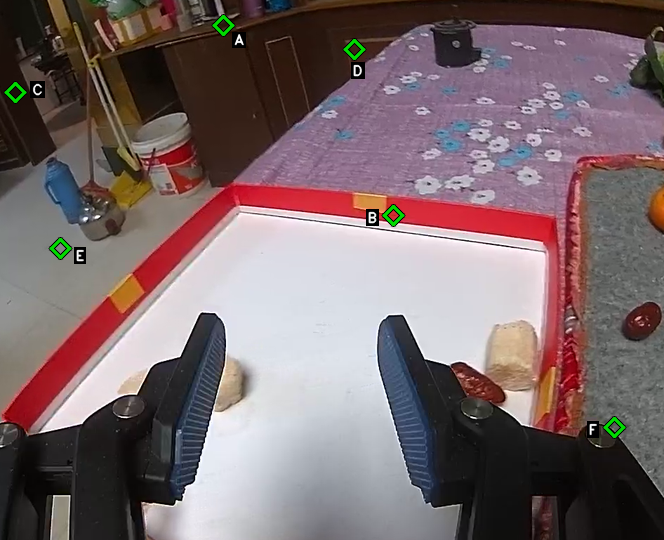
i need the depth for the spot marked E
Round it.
6 ft

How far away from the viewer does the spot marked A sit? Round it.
5 ft

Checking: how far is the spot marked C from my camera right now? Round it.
9 ft

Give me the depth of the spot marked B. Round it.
1 ft

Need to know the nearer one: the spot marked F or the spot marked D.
the spot marked F

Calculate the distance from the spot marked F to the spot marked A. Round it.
5 ft

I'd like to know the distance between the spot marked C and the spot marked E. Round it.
6 ft

